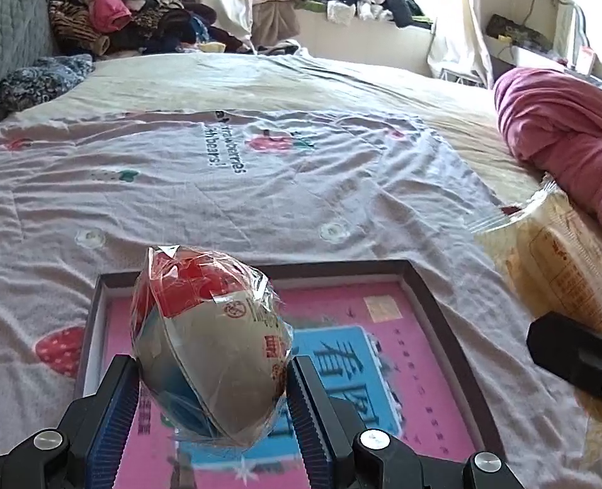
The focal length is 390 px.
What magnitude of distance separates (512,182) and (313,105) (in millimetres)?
486

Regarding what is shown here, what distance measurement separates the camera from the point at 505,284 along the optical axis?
1.417 ft

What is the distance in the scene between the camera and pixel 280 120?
2.448 feet

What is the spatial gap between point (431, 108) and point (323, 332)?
3.129 feet

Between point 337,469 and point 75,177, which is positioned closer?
point 337,469

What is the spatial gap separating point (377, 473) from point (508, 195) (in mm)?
710

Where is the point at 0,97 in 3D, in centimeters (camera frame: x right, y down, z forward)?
(-80.0, -43.3, 78.2)

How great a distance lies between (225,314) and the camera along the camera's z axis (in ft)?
0.36

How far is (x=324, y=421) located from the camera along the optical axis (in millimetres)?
89

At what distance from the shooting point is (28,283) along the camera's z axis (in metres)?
0.32

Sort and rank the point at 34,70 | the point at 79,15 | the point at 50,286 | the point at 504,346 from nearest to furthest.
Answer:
1. the point at 50,286
2. the point at 504,346
3. the point at 34,70
4. the point at 79,15

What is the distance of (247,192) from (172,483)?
35.8cm

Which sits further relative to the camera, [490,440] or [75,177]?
[75,177]

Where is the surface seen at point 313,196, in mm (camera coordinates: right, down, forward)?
(17, -63, 508)

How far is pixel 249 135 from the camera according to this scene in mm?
660

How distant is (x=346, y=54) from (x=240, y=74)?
178.1cm

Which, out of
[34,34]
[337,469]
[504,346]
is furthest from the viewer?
[34,34]

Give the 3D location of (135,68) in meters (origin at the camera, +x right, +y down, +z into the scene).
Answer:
(-0.520, -0.600, 1.118)

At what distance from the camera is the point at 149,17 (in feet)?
4.58

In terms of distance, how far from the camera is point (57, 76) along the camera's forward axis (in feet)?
2.82

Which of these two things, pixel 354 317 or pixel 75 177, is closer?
pixel 354 317

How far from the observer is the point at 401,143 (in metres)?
0.72

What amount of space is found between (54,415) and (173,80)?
99.0 cm
